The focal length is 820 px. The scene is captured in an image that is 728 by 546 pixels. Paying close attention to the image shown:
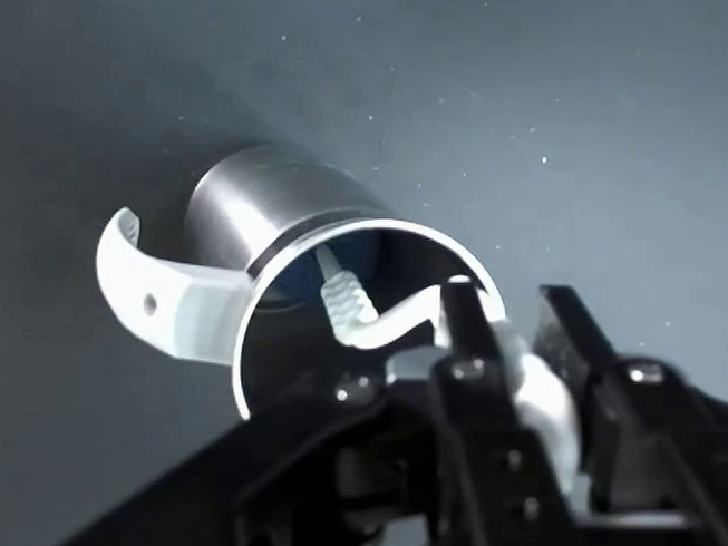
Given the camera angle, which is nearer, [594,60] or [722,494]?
[722,494]

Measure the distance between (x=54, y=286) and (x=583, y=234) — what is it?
0.31 metres

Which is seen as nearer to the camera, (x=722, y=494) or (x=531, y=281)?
(x=722, y=494)

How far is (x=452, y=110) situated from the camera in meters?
0.47

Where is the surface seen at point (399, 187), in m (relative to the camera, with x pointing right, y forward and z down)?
(0.021, 0.472, -0.050)

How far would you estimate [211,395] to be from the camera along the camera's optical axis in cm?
47.4

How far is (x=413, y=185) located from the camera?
1.556 feet

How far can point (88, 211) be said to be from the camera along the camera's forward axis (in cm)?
43.4

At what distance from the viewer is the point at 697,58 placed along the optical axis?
50.2 centimetres

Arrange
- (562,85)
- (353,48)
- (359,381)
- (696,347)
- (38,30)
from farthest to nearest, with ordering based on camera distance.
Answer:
(696,347), (562,85), (353,48), (38,30), (359,381)

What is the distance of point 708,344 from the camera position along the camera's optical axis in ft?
1.81

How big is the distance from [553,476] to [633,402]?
0.099 feet

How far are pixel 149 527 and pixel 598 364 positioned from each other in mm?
77

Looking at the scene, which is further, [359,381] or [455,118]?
[455,118]

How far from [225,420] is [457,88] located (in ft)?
0.77

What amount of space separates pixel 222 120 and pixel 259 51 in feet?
0.14

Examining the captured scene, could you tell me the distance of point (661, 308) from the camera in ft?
1.76

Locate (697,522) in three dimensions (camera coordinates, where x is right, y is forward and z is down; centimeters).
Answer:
(3.7, 9.1, 2.7)

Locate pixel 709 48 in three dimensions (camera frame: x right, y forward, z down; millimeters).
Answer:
(214, 502, -139)

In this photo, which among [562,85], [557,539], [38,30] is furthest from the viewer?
[562,85]

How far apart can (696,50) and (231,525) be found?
491 mm

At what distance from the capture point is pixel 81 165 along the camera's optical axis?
428mm

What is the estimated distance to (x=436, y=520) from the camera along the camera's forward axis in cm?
12.7
